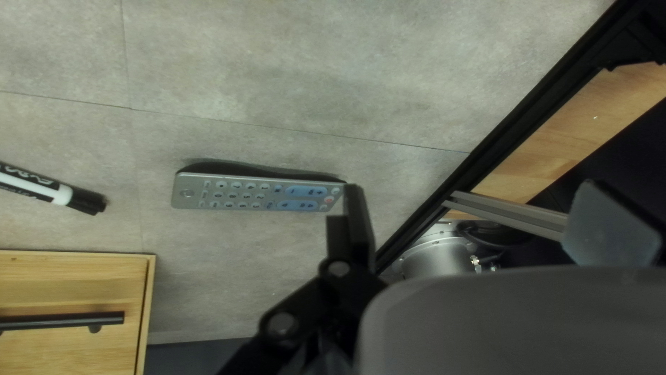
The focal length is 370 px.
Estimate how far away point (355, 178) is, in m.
0.374
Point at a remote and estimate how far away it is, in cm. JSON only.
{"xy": [216, 185], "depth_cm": 30.3}
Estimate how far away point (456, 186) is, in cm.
39.1
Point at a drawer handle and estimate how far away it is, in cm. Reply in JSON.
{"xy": [93, 319], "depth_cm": 34.7}
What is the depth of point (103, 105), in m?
0.254
